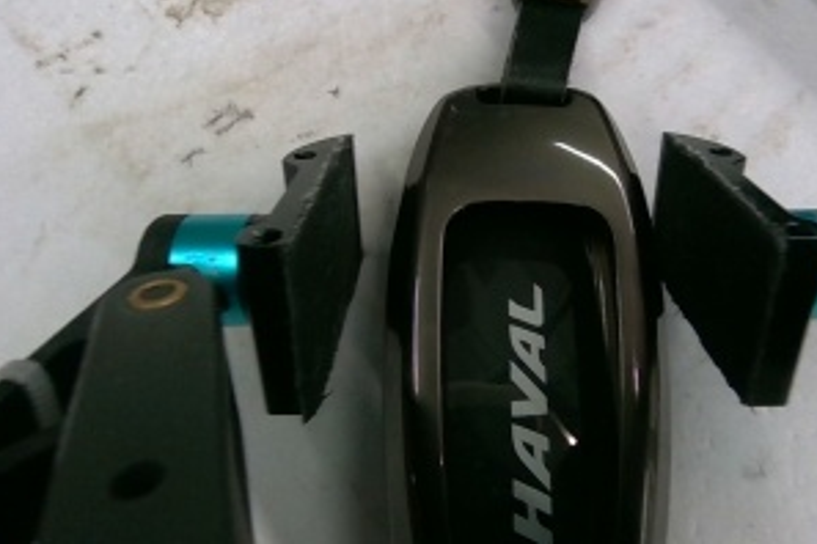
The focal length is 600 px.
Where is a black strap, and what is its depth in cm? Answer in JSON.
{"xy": [546, 31], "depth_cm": 10.9}
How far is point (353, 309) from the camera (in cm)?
10.1
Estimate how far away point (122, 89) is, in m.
0.117
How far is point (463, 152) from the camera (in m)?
0.092
